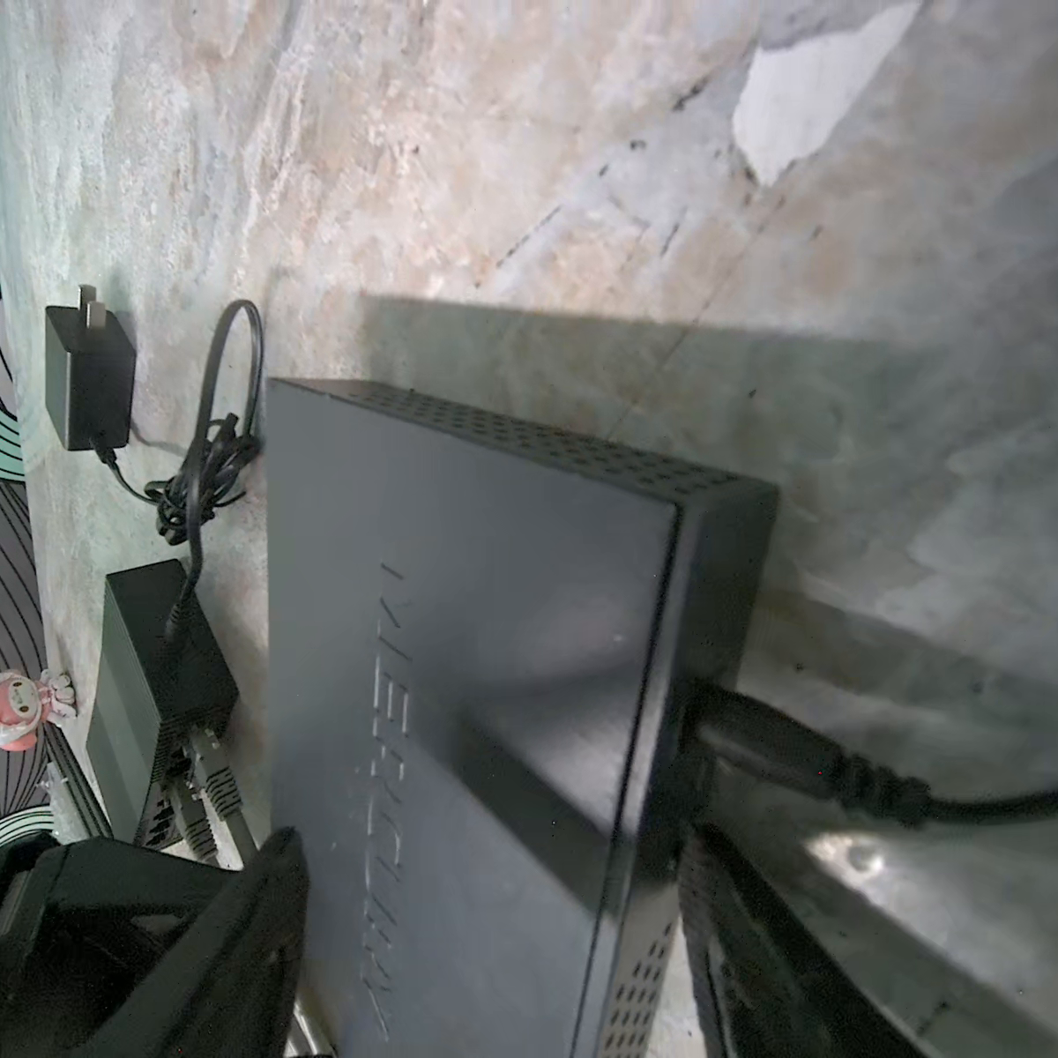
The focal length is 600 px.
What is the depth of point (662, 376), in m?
0.094
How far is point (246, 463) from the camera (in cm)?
18.7
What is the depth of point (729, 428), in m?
0.087
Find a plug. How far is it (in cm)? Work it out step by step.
Pixel: (86, 354)
Edges: (45, 368), (134, 368)
Span in the image = 134 - 45 = 89 px
Actual span ≈ 3.8 cm
Depth = focal length * actual span / span in the image = 600 * 3.8 / 89 = 25.6 cm
